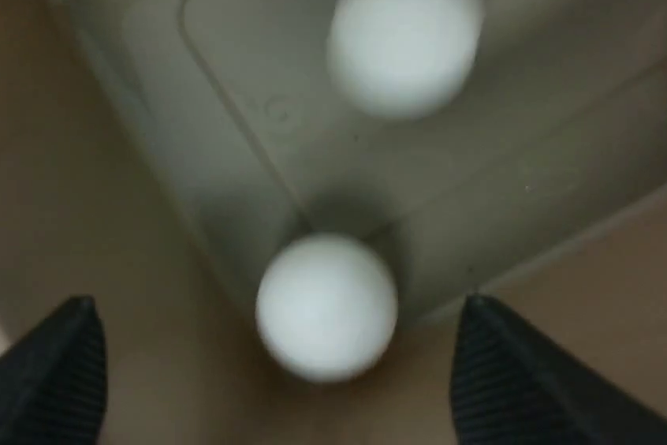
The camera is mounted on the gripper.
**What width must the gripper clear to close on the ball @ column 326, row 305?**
Approximately 4.8 cm.

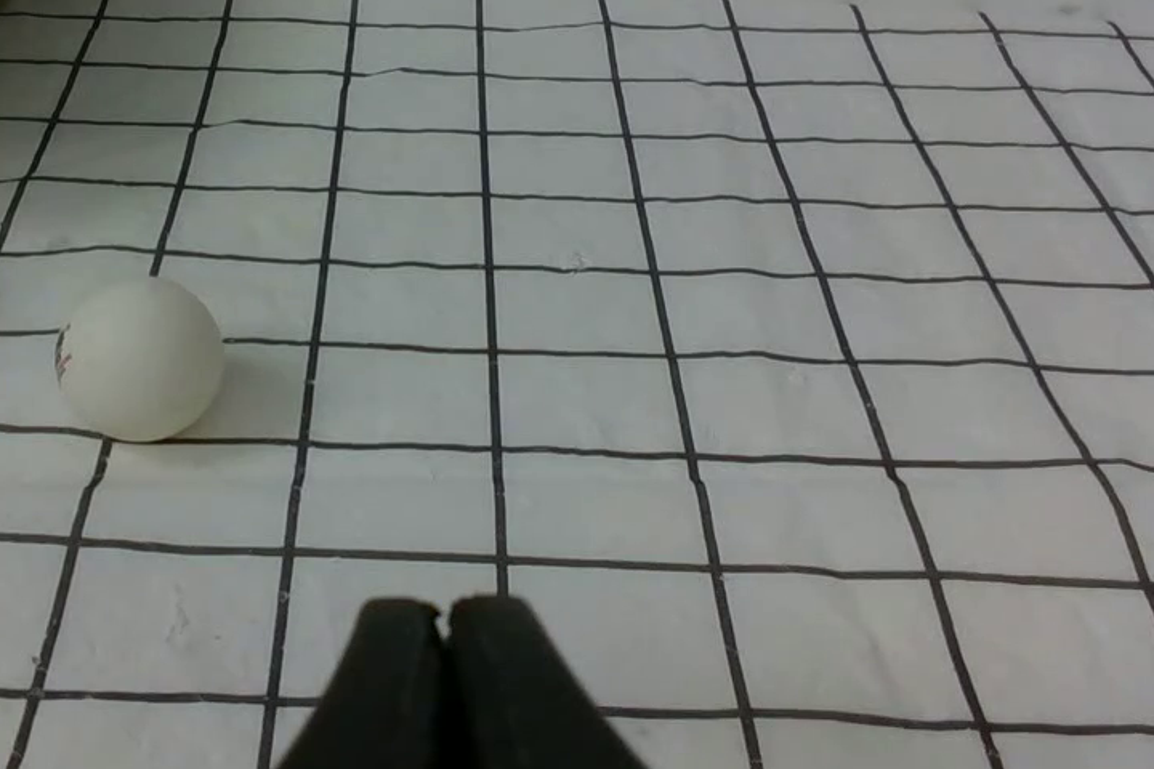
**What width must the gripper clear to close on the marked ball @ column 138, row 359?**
Approximately 4.0 cm.

